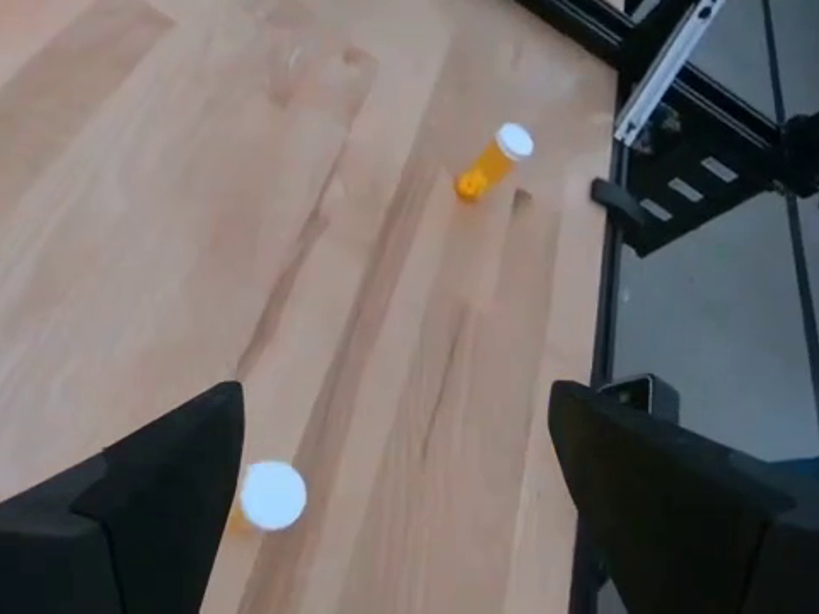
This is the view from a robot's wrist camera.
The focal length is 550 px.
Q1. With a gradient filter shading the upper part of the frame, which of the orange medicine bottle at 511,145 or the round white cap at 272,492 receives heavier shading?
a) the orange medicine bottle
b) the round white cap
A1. a

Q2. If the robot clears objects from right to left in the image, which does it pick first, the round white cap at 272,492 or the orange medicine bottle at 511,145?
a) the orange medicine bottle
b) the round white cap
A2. a

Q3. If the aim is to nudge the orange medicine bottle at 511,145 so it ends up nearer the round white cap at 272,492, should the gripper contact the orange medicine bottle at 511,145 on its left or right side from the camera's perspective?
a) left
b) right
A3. b

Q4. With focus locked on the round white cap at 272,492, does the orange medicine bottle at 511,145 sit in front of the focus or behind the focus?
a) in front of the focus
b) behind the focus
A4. b

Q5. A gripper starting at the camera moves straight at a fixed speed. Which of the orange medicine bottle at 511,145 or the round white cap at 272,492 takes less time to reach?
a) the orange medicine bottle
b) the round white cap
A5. b

